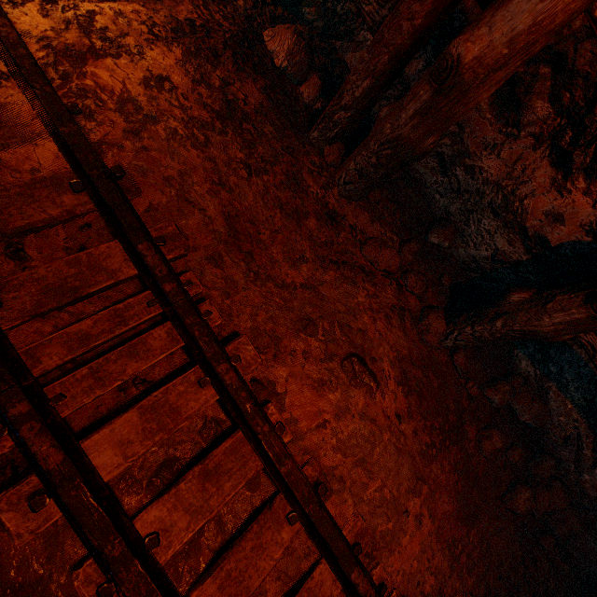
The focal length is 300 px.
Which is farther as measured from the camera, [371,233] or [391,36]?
[371,233]

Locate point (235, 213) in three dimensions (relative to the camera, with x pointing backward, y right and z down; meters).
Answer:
(-1.94, -0.41, -0.56)

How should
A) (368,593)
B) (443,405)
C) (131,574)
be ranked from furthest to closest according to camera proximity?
1. (443,405)
2. (368,593)
3. (131,574)

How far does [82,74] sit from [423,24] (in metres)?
1.91

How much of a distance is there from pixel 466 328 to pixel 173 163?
242 cm

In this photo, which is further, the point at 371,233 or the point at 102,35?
the point at 371,233

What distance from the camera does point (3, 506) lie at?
1109mm

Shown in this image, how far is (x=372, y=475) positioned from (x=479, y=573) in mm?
1340

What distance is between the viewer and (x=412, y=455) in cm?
205

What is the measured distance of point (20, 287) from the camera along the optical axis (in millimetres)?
1294

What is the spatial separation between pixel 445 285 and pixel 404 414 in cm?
137

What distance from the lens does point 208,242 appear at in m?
1.83

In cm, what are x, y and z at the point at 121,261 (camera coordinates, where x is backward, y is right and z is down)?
(-151, -89, -19)

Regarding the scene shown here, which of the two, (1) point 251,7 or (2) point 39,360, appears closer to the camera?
(2) point 39,360

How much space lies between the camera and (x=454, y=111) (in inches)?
70.2

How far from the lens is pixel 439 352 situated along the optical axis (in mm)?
2617

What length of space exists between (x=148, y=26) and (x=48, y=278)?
67.8 inches

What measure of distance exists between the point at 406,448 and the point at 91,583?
5.77ft

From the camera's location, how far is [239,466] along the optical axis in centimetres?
152

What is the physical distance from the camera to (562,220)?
2.27m

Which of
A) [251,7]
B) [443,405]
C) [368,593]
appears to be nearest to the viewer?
[368,593]

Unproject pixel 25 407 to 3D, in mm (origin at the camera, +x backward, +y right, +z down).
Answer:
(-1139, -1041, 415)

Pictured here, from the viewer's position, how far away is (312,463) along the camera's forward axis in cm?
170
